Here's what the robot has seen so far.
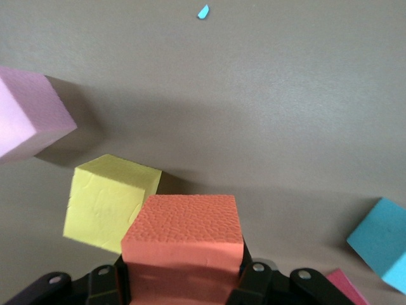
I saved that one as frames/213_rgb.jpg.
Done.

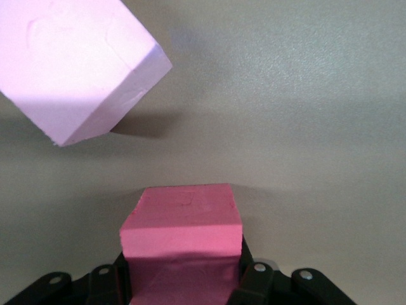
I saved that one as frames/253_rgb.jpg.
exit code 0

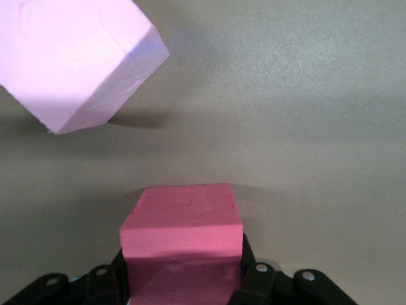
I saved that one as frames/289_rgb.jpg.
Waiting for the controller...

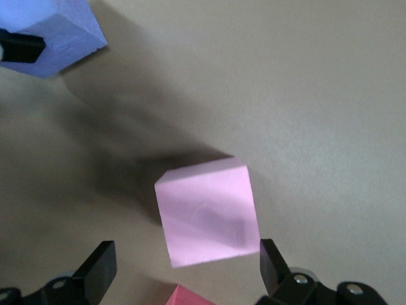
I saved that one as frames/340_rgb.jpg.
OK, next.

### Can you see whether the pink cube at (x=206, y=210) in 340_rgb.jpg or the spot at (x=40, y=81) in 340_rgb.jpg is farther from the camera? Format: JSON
{"estimate": "spot at (x=40, y=81) in 340_rgb.jpg"}

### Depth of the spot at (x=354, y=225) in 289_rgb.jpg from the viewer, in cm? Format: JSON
{"estimate_cm": 18.3}

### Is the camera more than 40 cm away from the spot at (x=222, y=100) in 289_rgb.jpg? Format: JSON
{"estimate": false}

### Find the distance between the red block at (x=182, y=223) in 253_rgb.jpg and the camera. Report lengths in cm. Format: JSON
{"estimate_cm": 11.8}

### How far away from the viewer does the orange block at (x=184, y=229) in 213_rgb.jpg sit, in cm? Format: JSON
{"estimate_cm": 13.0}

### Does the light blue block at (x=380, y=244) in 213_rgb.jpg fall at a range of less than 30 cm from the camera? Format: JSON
{"estimate": true}

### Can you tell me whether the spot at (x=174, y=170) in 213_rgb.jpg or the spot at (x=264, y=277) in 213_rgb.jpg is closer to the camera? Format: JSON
{"estimate": "spot at (x=264, y=277) in 213_rgb.jpg"}

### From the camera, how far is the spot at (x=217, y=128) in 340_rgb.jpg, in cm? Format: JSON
{"estimate_cm": 21.4}

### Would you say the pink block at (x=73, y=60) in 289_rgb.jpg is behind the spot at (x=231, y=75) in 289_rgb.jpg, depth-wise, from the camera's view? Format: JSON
{"estimate": false}

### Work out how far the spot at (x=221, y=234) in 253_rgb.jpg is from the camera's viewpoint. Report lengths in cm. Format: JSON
{"estimate_cm": 11.6}

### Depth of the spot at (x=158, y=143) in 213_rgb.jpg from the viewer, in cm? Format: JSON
{"estimate_cm": 24.3}

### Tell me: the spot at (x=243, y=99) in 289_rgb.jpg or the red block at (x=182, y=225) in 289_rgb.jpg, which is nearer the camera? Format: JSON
{"estimate": "red block at (x=182, y=225) in 289_rgb.jpg"}

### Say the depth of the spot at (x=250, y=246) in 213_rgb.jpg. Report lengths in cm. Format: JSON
{"estimate_cm": 26.1}

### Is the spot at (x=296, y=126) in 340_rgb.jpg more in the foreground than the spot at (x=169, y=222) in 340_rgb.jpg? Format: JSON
{"estimate": false}

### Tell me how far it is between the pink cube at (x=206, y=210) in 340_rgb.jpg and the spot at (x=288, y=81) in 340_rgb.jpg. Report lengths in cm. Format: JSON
{"estimate_cm": 12.9}

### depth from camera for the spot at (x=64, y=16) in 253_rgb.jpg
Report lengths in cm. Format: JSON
{"estimate_cm": 9.9}

